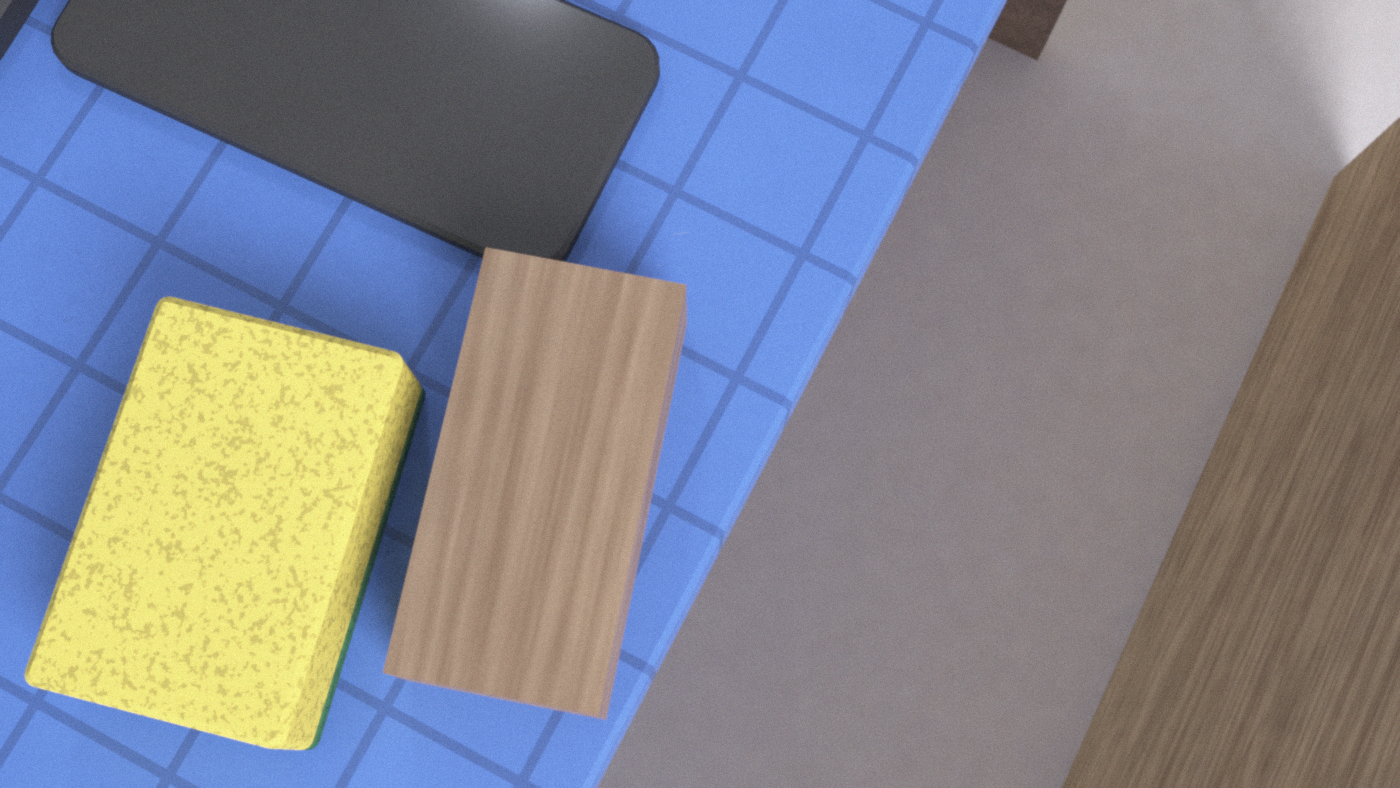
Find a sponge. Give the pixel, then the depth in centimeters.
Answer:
(231, 527), 34.7 centimeters

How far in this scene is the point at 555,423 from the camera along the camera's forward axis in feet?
1.163

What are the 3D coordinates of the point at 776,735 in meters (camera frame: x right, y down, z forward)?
(0.065, 0.291, 1.256)

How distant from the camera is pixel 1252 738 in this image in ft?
2.853

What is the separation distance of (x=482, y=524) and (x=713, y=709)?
94.6 centimetres

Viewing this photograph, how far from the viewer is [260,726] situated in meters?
0.335

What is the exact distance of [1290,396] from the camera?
115.6 cm

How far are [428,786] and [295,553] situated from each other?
0.069 m

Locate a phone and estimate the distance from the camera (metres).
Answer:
[393, 100], 0.402 metres

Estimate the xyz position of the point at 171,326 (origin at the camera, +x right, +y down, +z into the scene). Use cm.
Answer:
(-12.9, -1.6, 35.9)

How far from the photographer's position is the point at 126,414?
0.353 metres

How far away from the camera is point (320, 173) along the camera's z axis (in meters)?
0.397

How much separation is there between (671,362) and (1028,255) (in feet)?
3.467

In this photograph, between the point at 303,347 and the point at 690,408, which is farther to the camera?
the point at 690,408

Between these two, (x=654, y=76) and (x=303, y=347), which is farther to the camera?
(x=654, y=76)

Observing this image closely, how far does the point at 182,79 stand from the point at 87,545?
13.5 centimetres

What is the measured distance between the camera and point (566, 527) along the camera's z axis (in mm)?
348

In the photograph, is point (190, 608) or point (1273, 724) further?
point (1273, 724)

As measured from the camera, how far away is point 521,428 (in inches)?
13.94
